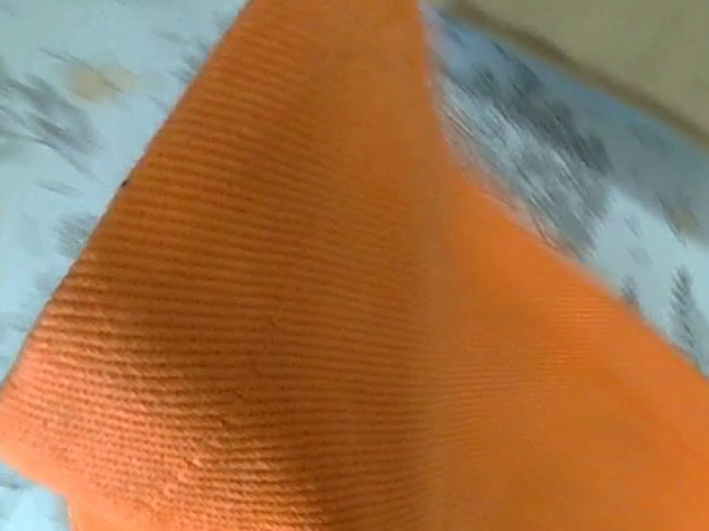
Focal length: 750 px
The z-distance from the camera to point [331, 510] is 10 cm.
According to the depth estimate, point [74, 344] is 9 cm from the camera.
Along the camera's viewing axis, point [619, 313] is 25 cm out.
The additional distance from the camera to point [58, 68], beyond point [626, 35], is 6 cm.
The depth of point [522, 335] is 24 cm.
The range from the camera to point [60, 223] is 26 cm.
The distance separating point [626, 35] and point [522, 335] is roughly 9 cm.
